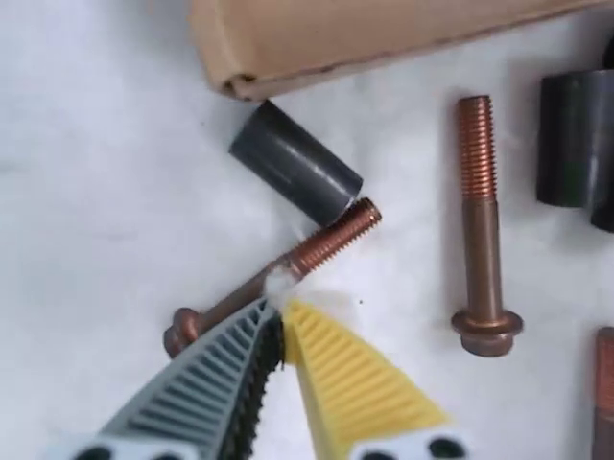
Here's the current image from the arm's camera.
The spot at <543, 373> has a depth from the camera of 15 centimetres.
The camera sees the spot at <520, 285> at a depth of 15 centimetres.
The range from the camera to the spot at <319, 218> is 13 centimetres.
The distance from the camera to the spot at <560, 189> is 12 centimetres.
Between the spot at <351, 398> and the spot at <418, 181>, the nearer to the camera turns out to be the spot at <351, 398>.
